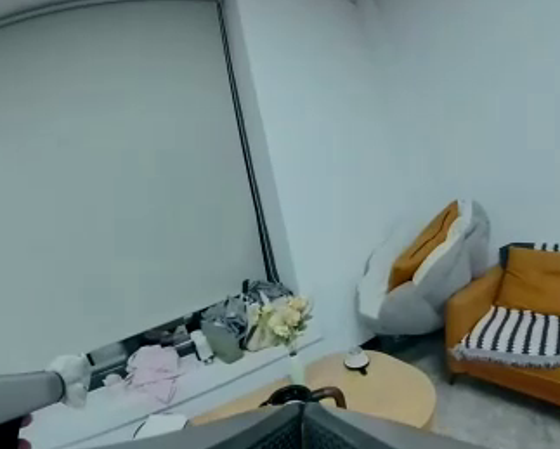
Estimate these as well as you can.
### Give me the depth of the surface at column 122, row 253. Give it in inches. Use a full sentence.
The surface at column 122, row 253 has a depth from the camera of 46.0 in.

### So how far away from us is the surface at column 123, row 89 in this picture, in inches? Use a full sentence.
The distance from the camera to the surface at column 123, row 89 is 48.2 in.

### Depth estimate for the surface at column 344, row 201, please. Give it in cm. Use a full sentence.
The surface at column 344, row 201 sits 147.6 cm from the camera.

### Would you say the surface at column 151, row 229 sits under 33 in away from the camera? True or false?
False.

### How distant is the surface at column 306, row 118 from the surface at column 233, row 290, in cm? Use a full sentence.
The straight-line distance between the surface at column 233, row 290 and the surface at column 306, row 118 is 101.3 cm.

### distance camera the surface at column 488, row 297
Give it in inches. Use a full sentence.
The surface at column 488, row 297 is at a depth of 38.3 in.

